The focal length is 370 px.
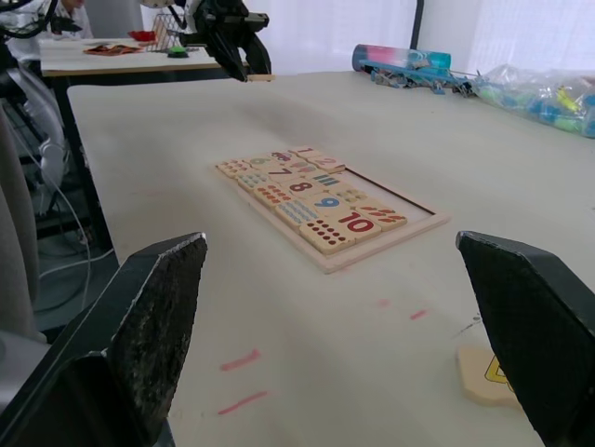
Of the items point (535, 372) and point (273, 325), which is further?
point (273, 325)

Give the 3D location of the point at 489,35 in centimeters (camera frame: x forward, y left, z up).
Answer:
(85.5, -46.1, 45.0)

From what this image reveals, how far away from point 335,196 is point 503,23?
0.807 meters

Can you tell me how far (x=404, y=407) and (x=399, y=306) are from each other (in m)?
0.063

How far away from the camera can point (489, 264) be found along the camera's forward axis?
87mm

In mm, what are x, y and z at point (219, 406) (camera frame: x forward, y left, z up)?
(151, 33, -77)

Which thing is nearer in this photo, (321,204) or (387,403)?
(387,403)

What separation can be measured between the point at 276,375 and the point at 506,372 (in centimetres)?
10.8

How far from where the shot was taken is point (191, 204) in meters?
0.304

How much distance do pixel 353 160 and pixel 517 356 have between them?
13.25 inches

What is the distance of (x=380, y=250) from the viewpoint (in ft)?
0.826

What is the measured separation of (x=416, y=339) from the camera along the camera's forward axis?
18.5 centimetres

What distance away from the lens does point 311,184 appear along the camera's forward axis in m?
0.331

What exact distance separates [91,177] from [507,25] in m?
0.923

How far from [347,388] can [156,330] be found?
11.6cm

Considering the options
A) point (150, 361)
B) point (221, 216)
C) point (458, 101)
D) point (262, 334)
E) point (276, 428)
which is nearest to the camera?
point (150, 361)

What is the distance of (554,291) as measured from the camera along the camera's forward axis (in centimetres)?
6.6

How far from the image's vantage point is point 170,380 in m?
0.073

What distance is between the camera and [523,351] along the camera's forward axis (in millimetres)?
73

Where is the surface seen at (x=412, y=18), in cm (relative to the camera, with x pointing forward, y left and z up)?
(103.6, -33.3, 59.5)

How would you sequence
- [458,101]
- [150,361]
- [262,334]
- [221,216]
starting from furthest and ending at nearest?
[458,101] → [221,216] → [262,334] → [150,361]

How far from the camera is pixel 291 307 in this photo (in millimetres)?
203

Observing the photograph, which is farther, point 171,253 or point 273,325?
point 273,325
